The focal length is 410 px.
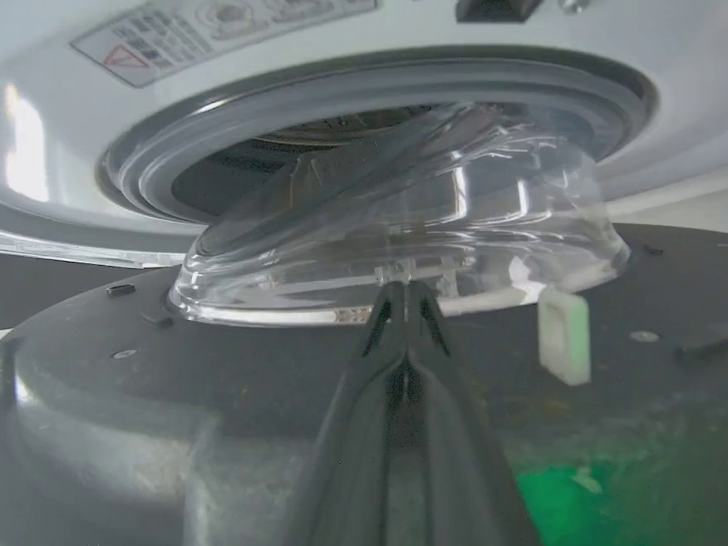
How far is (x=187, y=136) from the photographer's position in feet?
0.488

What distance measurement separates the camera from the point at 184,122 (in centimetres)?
14.4

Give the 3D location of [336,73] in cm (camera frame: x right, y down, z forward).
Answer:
(-0.8, -6.2, 12.5)

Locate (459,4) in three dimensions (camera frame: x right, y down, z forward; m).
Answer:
(0.024, -0.069, 0.101)

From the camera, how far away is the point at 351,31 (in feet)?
0.349

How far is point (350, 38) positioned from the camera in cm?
10.9

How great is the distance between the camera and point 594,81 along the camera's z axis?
5.34 inches

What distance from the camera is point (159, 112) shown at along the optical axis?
0.448 ft

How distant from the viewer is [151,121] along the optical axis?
14.1cm

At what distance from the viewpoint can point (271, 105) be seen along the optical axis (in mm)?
135

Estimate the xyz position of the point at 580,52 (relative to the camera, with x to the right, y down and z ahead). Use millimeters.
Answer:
(68, -70, 122)

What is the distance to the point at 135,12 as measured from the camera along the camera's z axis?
0.297 ft
